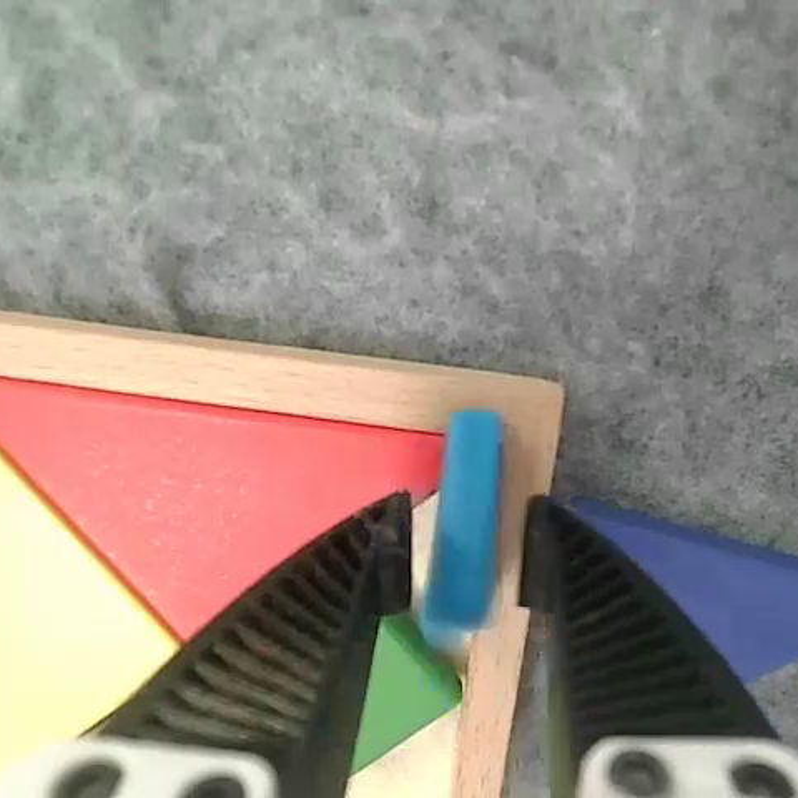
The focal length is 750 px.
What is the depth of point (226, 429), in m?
0.132
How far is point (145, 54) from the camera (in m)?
0.126
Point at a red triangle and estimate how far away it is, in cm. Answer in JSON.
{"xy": [192, 494], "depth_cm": 13.5}
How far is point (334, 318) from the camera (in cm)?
13.6
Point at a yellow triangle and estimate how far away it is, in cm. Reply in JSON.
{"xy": [44, 640], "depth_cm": 14.1}
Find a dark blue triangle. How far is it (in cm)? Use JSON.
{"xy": [772, 607], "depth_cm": 14.2}
